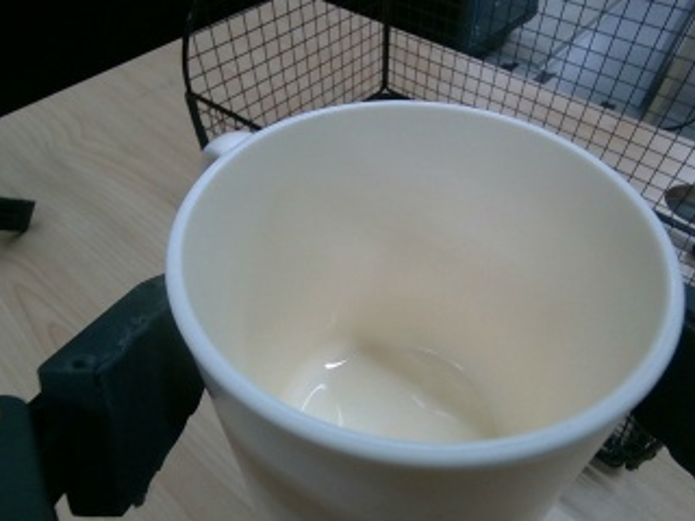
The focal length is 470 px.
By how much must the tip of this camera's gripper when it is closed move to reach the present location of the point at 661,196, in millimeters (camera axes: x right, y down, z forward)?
(234, -57, 248)

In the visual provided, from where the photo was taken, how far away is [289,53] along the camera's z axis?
1.760 ft

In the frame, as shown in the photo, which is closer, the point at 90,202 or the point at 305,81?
the point at 90,202

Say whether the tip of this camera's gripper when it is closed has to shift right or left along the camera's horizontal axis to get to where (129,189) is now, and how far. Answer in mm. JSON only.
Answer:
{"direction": "left", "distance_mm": 192}

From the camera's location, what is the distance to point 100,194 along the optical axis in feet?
1.282

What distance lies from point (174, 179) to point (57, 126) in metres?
0.153

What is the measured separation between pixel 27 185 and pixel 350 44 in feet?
1.166

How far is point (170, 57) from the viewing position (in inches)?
20.77

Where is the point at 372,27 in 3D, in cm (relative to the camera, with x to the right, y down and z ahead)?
(3.0, -28.1, 56.5)

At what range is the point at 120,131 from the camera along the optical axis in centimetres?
44.5

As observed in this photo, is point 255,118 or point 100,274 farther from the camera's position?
point 255,118

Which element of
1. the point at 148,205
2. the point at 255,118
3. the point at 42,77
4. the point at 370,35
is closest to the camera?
the point at 148,205

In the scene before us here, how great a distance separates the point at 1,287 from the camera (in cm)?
33.6

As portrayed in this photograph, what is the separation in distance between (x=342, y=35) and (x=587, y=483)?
514mm

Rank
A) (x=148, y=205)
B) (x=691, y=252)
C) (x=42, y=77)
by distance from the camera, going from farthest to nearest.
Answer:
(x=42, y=77)
(x=148, y=205)
(x=691, y=252)

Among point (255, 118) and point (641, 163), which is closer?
point (641, 163)

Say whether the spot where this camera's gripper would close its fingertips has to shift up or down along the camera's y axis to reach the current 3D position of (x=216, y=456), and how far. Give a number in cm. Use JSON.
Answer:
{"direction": "down", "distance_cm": 9.9}

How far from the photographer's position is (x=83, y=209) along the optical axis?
1.249 ft

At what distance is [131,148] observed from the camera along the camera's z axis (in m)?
0.427

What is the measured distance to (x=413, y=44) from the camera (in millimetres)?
540

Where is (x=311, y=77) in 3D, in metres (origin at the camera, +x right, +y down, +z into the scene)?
(-0.037, -0.193, 0.497)

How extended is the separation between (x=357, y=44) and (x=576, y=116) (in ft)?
0.827

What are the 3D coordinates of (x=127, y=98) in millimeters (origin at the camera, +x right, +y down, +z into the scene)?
(-220, -162, 479)

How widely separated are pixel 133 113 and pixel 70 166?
3.21 inches

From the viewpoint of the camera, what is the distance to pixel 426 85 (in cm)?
48.3

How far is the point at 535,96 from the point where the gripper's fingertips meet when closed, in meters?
0.431

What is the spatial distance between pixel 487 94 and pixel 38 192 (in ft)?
1.372
